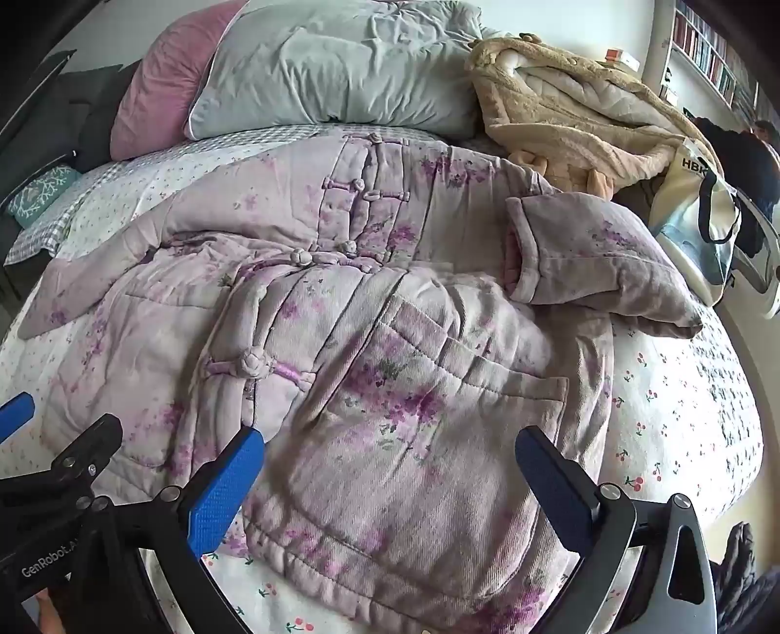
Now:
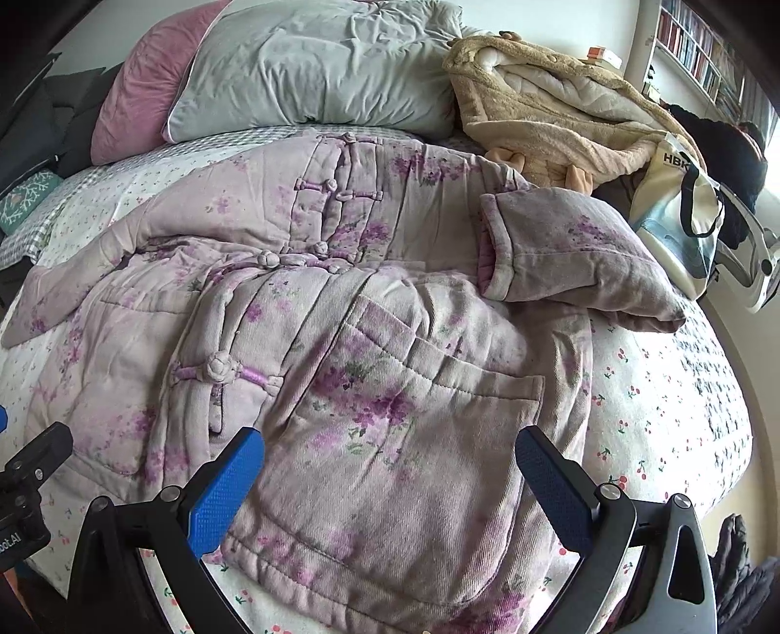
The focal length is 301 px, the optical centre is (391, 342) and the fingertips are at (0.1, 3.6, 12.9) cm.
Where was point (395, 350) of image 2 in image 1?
[428, 349]
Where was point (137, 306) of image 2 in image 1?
[165, 300]
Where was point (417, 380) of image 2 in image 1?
[448, 379]
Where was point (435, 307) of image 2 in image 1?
[465, 309]
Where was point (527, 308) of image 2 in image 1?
[551, 311]
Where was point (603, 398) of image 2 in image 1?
[623, 401]
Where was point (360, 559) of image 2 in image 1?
[389, 552]
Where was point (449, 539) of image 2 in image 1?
[475, 533]
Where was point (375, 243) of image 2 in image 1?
[403, 243]
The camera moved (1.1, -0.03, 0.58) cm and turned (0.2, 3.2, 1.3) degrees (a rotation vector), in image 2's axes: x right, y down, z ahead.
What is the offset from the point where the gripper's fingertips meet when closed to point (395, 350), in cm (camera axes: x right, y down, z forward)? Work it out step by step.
Match in image 1: (428, 349)
Lens distortion: small
Corrected for the turn = (428, 349) rotated by (-0.2, -3.2, -1.3) degrees = (411, 349)
Disparity in x = 411 − 395 = 16 px
Pixels from centre = 411 − 391 = 20 px
Depth = (focal length × move right − pixels from centre × move ahead) ÷ disparity = (301 × 1.1 − 20 × 0.58) ÷ 16 = (331.1 − 11.6) ÷ 16 = 319.5 ÷ 16 = 20.0 cm
Right of the camera = (x − centre x) × depth ÷ focal length = (395 − 391) × 20.0 ÷ 301 = 0.3 cm
Down from the camera = (y − centre y) × depth ÷ focal length = (350 − 342) × 20.0 ÷ 301 = 0.5 cm
From the fingertips = (right, down, depth) − fingertips = (0.3, 0.5, 20.0) − (0.1, 3.6, 12.9) = (0.2, -3.1, 7.1) cm
Between the fingers? no
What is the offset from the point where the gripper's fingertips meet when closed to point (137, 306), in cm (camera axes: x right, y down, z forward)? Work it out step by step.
Match in image 1: (165, 300)
Lens distortion: too large to triangulate
Estimated depth ≈ 20.3 cm
Right of the camera ≈ -23.5 cm
Down from the camera ≈ -3.4 cm
From the fingertips = (right, down, depth) − fingertips = (-23.5, -3.4, 20.3) − (0.1, 3.6, 12.9) = (-23.6, -7.0, 7.4) cm
Between the fingers? no
